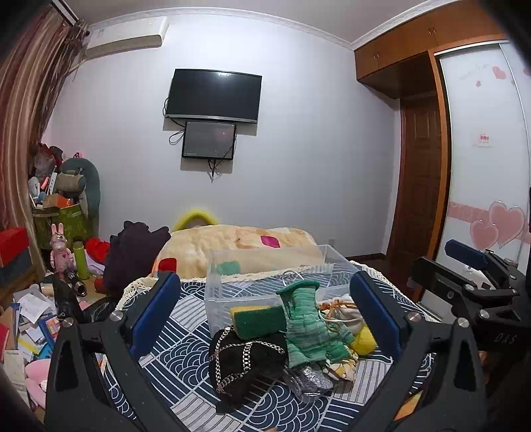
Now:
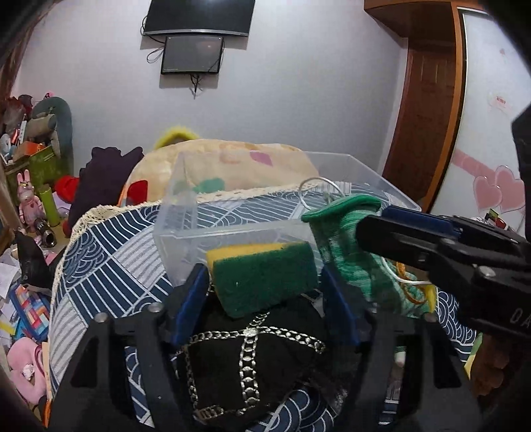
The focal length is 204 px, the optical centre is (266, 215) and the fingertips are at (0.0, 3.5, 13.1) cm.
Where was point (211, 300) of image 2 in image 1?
[231, 333]
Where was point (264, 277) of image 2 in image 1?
[259, 322]
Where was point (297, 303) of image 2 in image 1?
[275, 335]
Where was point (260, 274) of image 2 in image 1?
[257, 320]
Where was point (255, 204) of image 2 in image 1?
[260, 284]
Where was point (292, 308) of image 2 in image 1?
[272, 337]
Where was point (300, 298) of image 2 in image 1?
[277, 333]
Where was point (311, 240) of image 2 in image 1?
[282, 304]
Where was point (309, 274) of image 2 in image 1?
[282, 321]
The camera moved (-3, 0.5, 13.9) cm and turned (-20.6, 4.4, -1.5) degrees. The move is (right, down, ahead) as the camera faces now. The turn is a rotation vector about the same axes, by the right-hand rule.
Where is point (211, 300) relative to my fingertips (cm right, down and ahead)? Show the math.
Match in image 1: (231, 333)
Lens distortion: too large to triangulate
Depth: about 12.0 cm
Right of the camera: about -3.5 cm
Down from the camera: about 5.5 cm
Offset = (right, down, depth) - fingertips = (-3.5, 5.5, 12.0) - (0.0, 3.5, 13.1) = (-3.5, 2.0, -1.1) cm
Would the fingertips close on that exact spot? maybe
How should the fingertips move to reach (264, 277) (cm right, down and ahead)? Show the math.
Match in image 1: (259, 322)
Lens distortion: too large to triangulate
Depth: about 11.1 cm
Right of the camera = (x - centre x) * depth / focal length = (264 - 266) * 11.1 / 204 = -0.1 cm
Down from the camera = (y - centre y) * depth / focal length = (277 - 215) * 11.1 / 204 = 3.4 cm
Offset = (right, down, depth) - fingertips = (-0.1, 3.4, 11.1) - (0.0, 3.5, 13.1) = (-0.1, -0.1, -2.0) cm
Would the fingertips close on that exact spot? yes
